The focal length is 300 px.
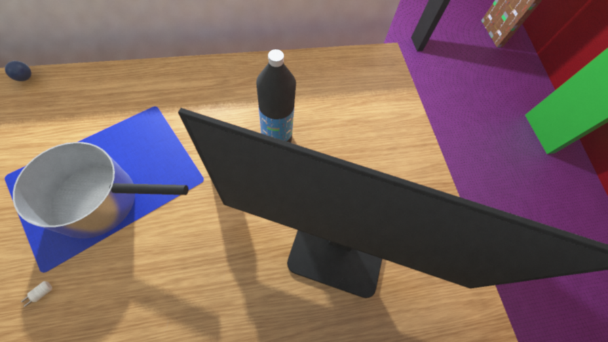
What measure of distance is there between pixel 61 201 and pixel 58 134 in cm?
21.0

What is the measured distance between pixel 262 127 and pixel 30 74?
0.721 metres

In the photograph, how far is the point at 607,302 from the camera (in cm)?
148.4

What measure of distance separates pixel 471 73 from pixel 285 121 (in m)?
1.859

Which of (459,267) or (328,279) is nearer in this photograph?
(459,267)

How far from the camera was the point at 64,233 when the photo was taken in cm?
66.9

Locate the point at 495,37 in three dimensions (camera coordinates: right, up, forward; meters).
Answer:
(1.382, 0.962, 2.198)

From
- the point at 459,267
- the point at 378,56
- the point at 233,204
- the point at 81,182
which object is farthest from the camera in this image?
the point at 378,56

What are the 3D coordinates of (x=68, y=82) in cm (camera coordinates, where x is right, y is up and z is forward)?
(-70.2, 26.4, 91.0)

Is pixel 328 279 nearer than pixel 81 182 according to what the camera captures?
Yes

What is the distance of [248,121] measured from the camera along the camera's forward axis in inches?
35.43

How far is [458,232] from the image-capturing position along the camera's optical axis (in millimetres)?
426

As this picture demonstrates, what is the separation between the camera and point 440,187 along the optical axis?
33.63 inches

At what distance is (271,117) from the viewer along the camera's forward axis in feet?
2.356

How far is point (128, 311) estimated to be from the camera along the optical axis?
666 millimetres

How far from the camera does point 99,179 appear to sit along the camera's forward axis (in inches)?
30.85

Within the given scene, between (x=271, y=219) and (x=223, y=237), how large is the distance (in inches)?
6.09

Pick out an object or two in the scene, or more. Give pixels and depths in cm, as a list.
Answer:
- plug [38, 292]: 65.2 cm
- monitor [378, 217]: 47.1 cm
- pot [79, 190]: 76.8 cm
- bottle [276, 98]: 65.4 cm
